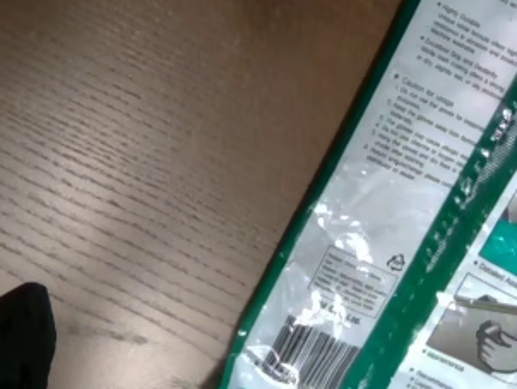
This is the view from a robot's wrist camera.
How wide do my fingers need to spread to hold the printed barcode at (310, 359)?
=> 3.6 centimetres
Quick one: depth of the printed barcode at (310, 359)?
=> 25.1 centimetres
